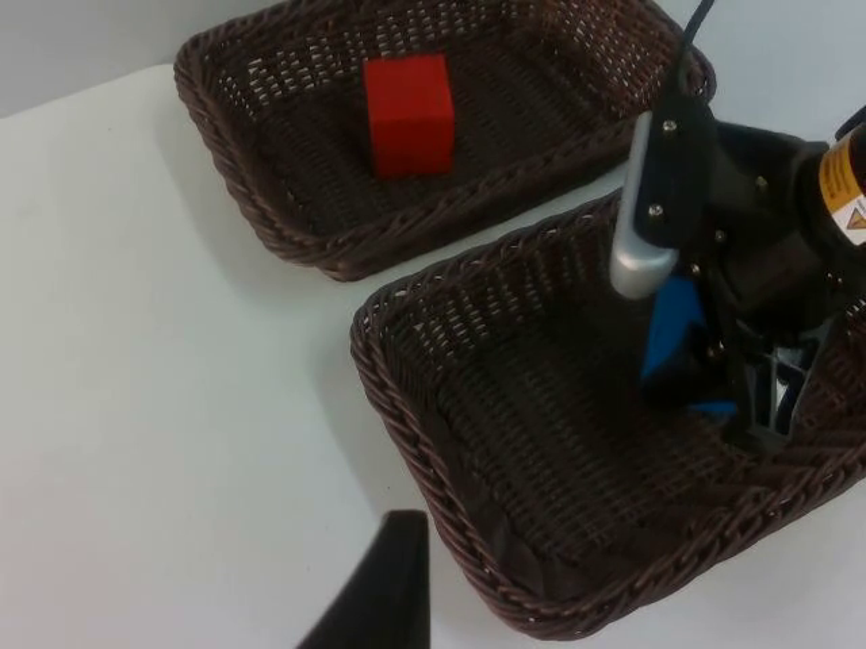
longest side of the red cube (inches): 3
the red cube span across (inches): 2
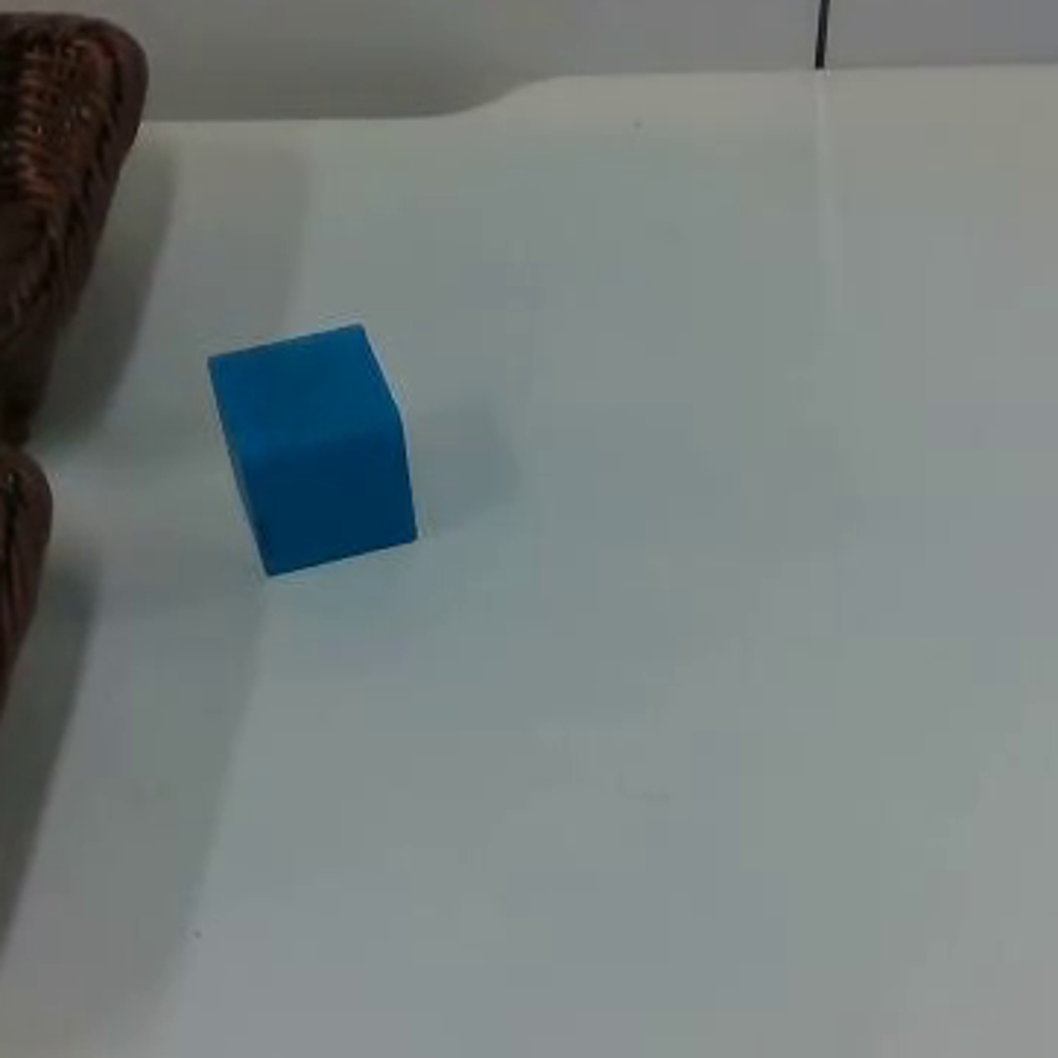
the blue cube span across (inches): 2
